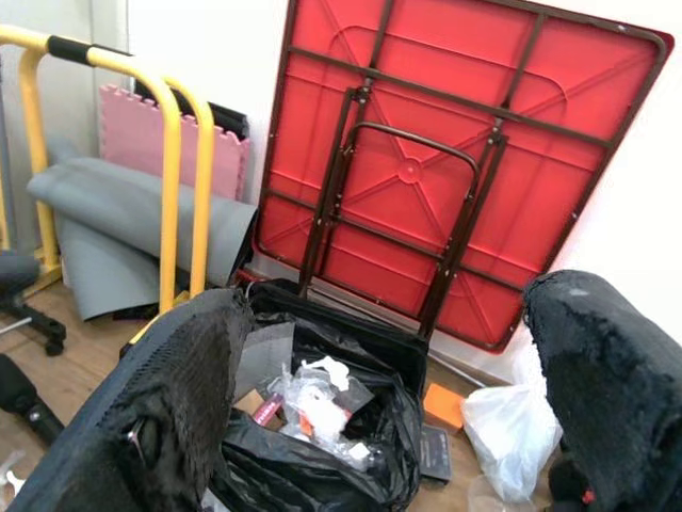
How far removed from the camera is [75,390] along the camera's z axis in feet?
3.579

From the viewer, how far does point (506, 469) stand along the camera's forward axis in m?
1.083

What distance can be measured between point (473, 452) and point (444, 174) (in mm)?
764

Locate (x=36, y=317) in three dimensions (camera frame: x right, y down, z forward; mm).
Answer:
(-817, 183, 1167)

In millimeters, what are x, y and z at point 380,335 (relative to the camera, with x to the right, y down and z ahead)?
(100, 209, 1057)

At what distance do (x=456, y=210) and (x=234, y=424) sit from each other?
0.749m

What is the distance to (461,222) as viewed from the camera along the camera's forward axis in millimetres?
1124

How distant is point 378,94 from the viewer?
1123mm

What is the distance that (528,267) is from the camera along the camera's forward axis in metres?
1.143

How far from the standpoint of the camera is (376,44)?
1072 mm

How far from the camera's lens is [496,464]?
3.618 feet

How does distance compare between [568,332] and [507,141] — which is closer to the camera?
[568,332]

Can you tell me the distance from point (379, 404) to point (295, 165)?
28.04 inches

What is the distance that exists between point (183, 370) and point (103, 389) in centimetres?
1.2

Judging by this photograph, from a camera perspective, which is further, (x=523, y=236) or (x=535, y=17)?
(x=523, y=236)

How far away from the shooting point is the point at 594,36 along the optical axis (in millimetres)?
914

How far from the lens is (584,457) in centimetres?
7.9

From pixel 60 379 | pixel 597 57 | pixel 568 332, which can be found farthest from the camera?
pixel 60 379

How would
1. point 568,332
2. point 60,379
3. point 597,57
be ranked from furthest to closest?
point 60,379 > point 597,57 > point 568,332

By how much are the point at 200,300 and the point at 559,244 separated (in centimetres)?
115.3

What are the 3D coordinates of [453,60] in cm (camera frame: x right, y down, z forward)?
(26.9, -44.9, 102.9)

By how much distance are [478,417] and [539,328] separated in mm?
1230
